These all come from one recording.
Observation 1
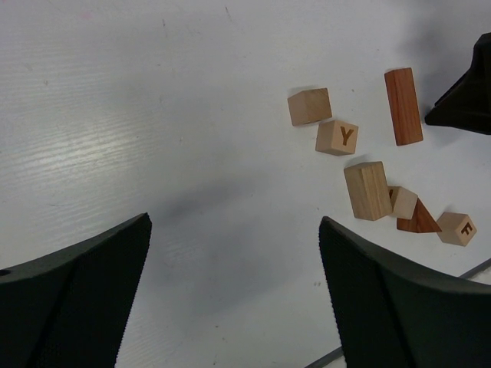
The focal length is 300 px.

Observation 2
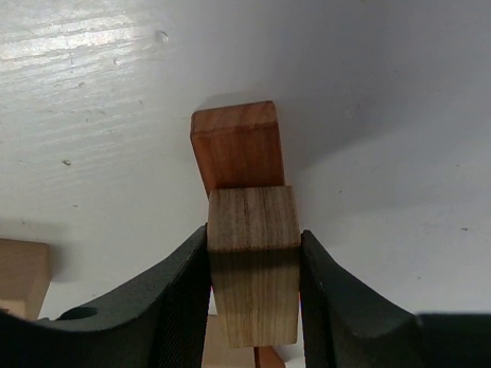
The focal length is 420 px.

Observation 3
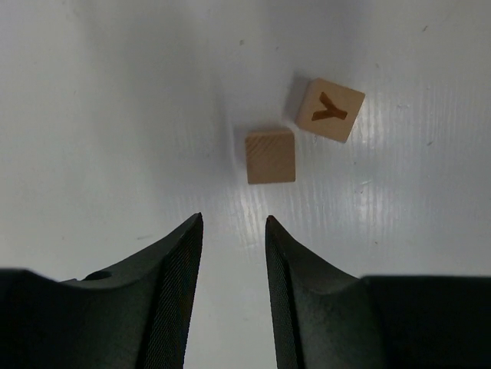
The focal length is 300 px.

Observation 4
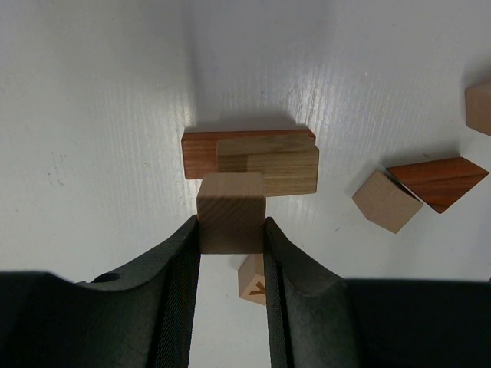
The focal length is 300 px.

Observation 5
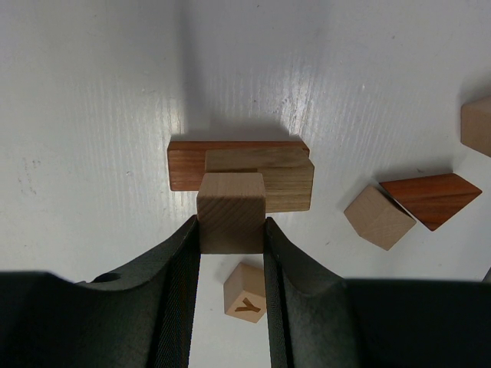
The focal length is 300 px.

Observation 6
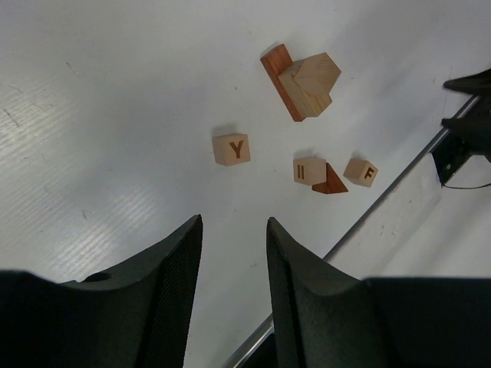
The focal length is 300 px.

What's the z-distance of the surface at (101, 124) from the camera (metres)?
0.281 metres
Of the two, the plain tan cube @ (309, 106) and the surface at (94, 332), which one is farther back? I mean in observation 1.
the plain tan cube @ (309, 106)
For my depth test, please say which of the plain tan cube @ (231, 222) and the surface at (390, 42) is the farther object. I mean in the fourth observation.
the surface at (390, 42)
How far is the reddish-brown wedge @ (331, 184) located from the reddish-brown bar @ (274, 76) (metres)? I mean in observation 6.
0.157 metres
